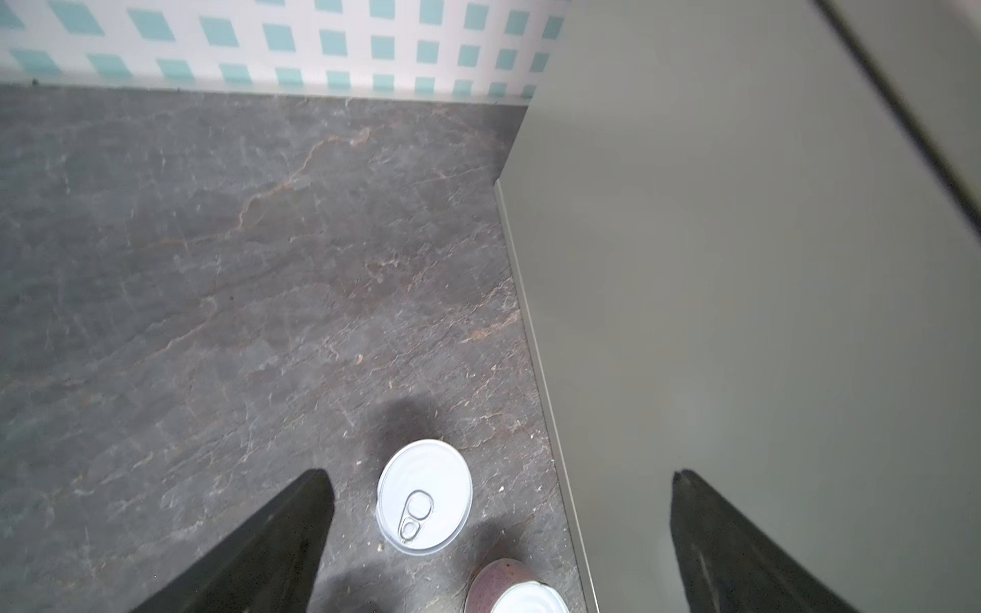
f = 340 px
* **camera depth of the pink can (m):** 0.262
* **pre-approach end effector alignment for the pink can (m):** 0.009 right and 0.219 down
